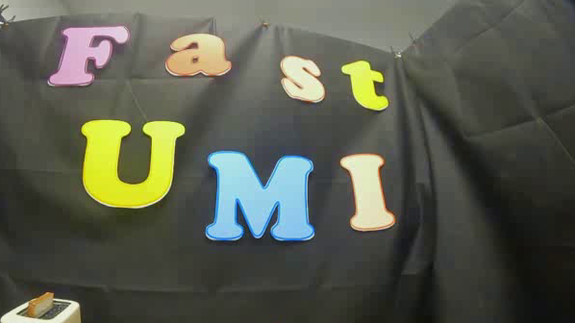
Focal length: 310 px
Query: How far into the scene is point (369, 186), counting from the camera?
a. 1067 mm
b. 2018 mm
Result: a. 1067 mm
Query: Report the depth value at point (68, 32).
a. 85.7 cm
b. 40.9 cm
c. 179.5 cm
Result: a. 85.7 cm
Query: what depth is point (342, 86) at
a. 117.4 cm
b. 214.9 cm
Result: a. 117.4 cm
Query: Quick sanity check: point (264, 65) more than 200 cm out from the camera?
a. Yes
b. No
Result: b. No
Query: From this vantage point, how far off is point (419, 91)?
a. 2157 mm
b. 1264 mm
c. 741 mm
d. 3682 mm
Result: b. 1264 mm
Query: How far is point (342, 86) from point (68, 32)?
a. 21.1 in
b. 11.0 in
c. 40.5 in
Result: c. 40.5 in
